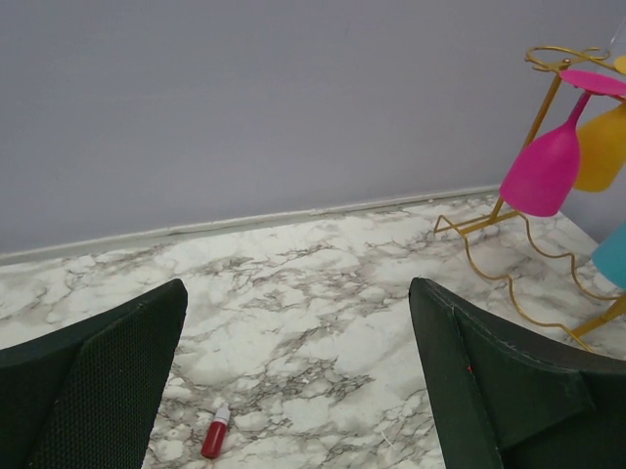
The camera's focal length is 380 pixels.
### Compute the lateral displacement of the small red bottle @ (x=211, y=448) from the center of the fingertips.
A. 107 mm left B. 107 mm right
A. 107 mm left

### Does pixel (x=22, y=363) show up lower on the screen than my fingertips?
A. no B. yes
B. yes

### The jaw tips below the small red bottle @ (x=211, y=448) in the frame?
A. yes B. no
B. no

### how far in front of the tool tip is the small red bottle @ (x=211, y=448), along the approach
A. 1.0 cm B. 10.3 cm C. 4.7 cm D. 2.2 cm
A. 1.0 cm

